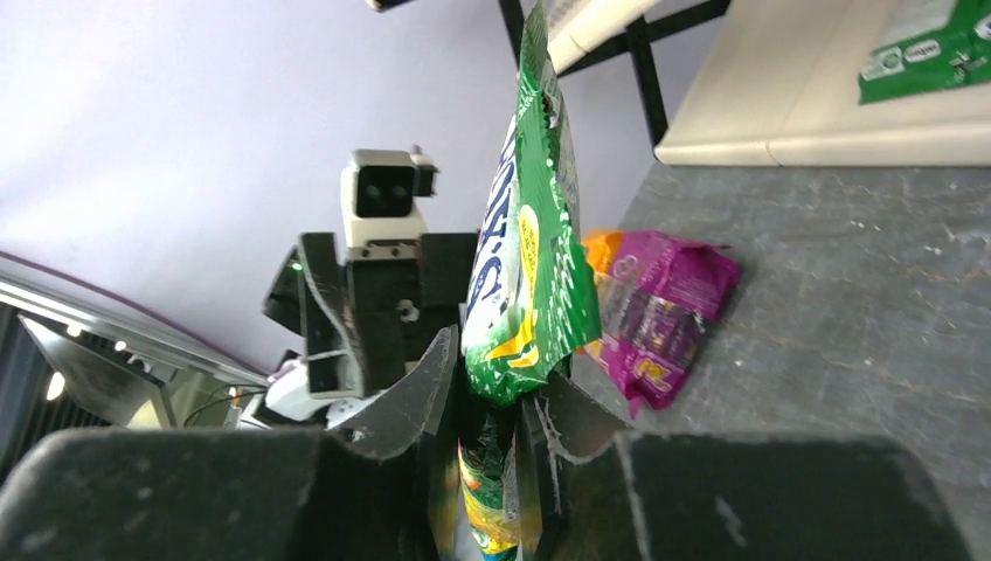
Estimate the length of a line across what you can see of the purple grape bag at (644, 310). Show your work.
Real size ~ 13.6 cm
Opposite edges: (610, 374), (683, 240)
Size in pixels = sqrt((683 - 610)**2 + (374 - 240)**2) = 153 px
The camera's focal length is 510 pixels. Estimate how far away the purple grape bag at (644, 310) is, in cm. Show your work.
Distance = focal length * real size / size in pixels = 510 * 13.6 / 153 = 45.3 cm
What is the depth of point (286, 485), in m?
0.031
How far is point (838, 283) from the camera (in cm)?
34.7
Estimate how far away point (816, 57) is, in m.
0.429
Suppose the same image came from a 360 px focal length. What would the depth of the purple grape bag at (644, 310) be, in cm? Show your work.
Distance = focal length * real size / size in pixels = 360 * 13.6 / 153 = 32.0 cm
